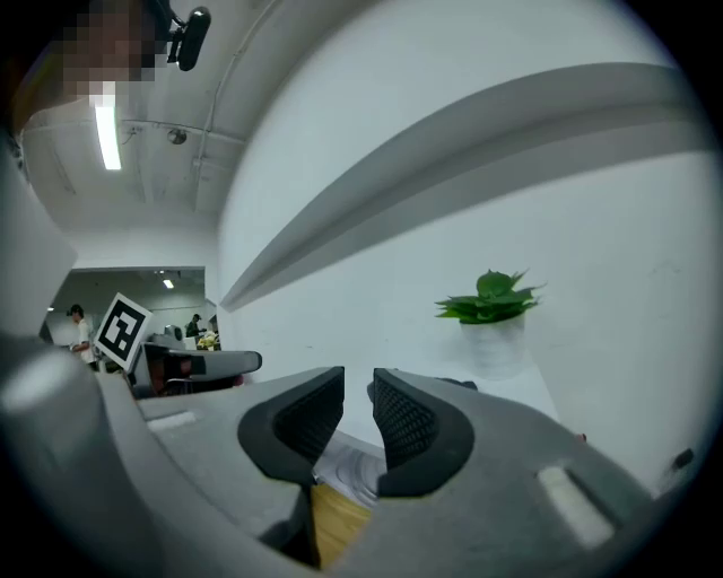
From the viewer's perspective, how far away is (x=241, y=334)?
176.9 centimetres

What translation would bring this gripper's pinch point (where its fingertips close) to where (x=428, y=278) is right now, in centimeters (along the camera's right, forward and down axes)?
(18.6, 31.3, -7.2)

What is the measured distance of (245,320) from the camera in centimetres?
155.9

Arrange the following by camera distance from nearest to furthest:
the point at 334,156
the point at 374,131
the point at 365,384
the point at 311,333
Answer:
1. the point at 374,131
2. the point at 334,156
3. the point at 365,384
4. the point at 311,333

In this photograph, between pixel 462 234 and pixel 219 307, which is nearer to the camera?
pixel 462 234

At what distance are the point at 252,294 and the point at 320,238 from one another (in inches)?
40.61

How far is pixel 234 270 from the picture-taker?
1.19 metres

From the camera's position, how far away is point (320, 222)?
0.62 m

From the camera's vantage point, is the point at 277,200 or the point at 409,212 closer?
the point at 409,212

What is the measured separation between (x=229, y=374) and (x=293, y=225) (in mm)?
556

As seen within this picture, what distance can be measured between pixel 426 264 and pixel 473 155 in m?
0.31

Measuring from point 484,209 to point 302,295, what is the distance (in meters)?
0.77

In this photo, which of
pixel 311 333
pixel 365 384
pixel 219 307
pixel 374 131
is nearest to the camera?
pixel 374 131

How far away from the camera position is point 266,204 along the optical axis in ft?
2.34

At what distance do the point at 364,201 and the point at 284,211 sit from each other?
0.30 metres

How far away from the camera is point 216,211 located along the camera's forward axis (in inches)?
88.23

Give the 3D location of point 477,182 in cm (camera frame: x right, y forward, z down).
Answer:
(28.3, 32.3, -24.7)

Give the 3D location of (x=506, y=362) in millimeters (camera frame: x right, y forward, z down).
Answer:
(208, 184, 109)

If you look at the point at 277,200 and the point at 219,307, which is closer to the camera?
the point at 277,200

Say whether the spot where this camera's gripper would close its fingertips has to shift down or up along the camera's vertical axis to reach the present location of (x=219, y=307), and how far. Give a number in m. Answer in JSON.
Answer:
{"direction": "down", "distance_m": 0.295}

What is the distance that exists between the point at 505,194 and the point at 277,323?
3.933 ft

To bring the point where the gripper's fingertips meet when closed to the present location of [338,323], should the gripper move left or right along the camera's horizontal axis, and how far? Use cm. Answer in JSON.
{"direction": "left", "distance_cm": 7.2}

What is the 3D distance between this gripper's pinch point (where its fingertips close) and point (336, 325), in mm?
560

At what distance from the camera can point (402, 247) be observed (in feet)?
1.52

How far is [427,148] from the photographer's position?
12.77 inches

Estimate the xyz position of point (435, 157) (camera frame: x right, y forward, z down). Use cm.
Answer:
(19.7, 35.7, -33.0)

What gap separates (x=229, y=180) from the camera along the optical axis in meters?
1.63
